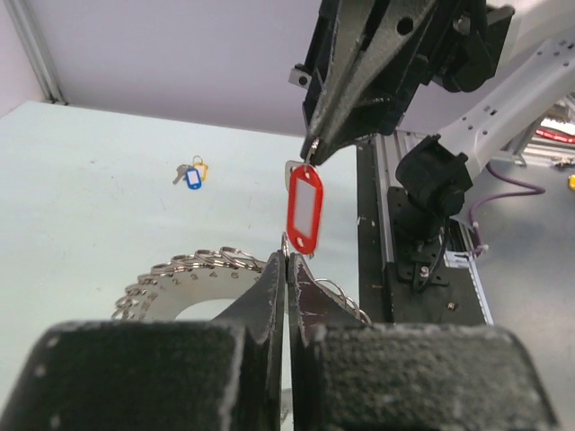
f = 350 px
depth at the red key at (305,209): 17.4 cm.
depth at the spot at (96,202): 54.5 cm.
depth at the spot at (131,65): 75.0 cm.
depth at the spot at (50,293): 42.5 cm.
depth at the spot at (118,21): 69.2 cm.
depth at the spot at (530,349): 41.7 cm.
